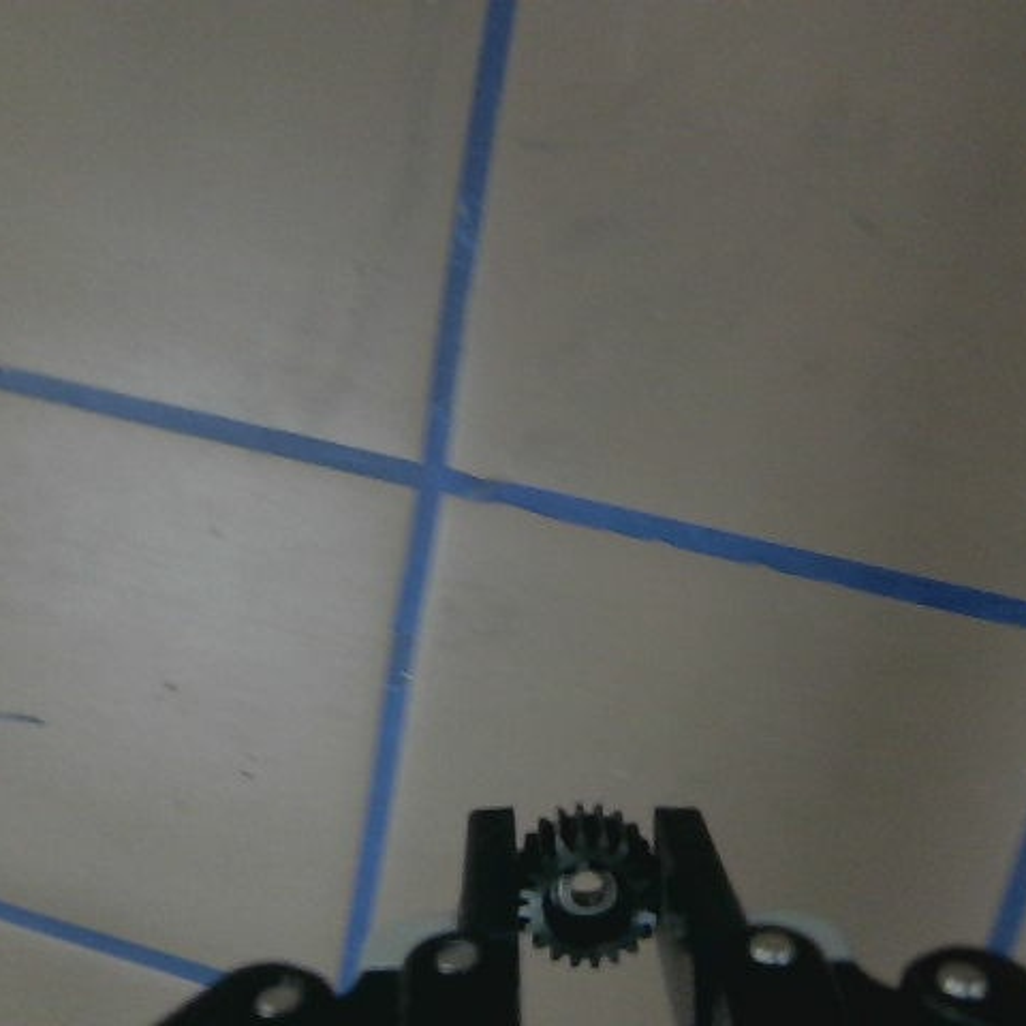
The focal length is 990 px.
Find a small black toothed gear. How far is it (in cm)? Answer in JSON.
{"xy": [588, 871], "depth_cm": 14.1}
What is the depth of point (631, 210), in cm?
33.8
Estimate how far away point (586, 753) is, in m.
0.381
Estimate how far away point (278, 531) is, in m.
0.386
